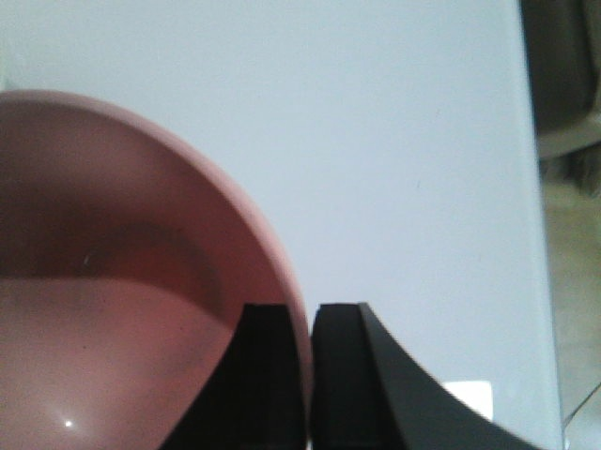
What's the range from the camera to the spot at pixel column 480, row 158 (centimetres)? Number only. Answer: 50.3
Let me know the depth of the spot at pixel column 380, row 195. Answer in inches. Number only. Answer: 17.3
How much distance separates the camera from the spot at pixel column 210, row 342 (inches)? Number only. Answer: 6.4
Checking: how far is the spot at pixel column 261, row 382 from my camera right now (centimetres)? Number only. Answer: 8.2
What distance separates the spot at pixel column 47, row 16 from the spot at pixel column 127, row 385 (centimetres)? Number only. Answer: 30.0
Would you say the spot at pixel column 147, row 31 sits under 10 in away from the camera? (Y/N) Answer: N
